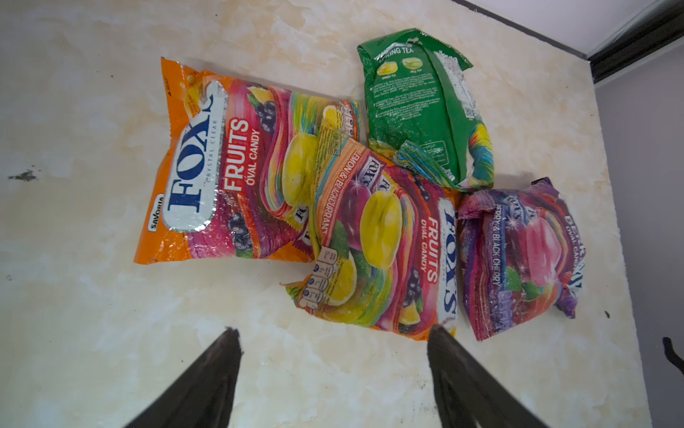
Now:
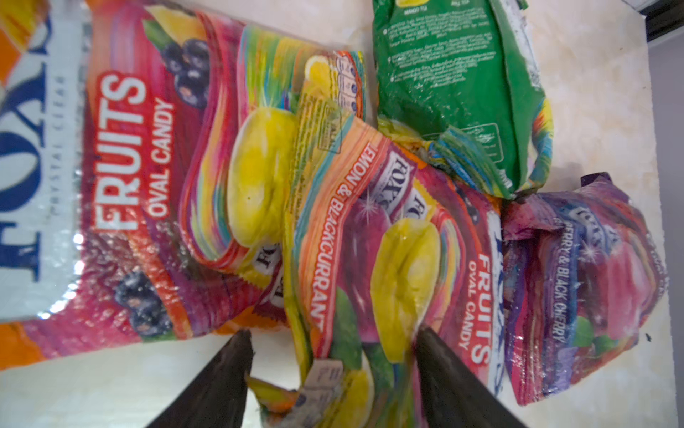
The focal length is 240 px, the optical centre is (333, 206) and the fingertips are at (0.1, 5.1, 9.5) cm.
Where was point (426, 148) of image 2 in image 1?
[396, 154]
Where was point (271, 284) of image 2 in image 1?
[303, 229]
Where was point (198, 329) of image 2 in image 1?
[264, 250]
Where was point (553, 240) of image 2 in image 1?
[490, 217]
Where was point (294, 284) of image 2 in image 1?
[316, 219]
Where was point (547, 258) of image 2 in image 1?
[486, 229]
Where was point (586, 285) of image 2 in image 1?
[511, 245]
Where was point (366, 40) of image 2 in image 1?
[361, 92]
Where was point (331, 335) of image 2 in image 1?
[331, 237]
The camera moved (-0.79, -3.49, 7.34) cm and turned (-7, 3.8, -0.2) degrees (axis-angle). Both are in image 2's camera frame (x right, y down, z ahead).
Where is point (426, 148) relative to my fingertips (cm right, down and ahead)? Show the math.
In image 1: (396, 154)
Lens distortion: small
Without the rotation = (396, 154) rotated by (7, -3.8, 0.2) degrees = (381, 124)
Shift in x = 381 - 426 = -45 px
Pixels from centre = 381 - 333 = 48 px
Depth = (focal length × move right - pixels from centre × move ahead) / shift = (240 × (-0.79) - 48 × 7.34) / (-45) = (-189.6 - 352.32) / (-45) = -541.92 / (-45) = 12.0 cm
Right of the camera ≈ 4.7 cm
Down from the camera ≈ -2.7 cm
Offset = (right, down, depth) - fingertips = (4.7, -2.7, 12.0) - (0.1, 5.1, 9.5) = (4.6, -7.8, 2.5) cm
If I closed now, would that point be between the fingertips? no
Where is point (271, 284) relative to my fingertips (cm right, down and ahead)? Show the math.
In image 1: (303, 229)
Lens distortion: small
Without the rotation = (303, 229) rotated by (7, -3.8, 0.2) degrees = (287, 200)
Shift in y = 200 - 284 = -84 px
Pixels from centre = 200 - 206 = -6 px
Depth = (focal length × move down - pixels from centre × move ahead) / shift = (240 × (-3.49) - (-6) × 7.34) / (-84) = (-837.6 - (-44.04)) / (-84) = -793.56 / (-84) = 9.4 cm
Right of the camera ≈ -2.4 cm
Down from the camera ≈ 2.9 cm
Offset = (right, down, depth) - fingertips = (-2.4, 2.9, 9.4) - (0.1, 5.1, 9.5) = (-2.5, -2.2, -0.1) cm
If I closed now, would that point be between the fingertips? no
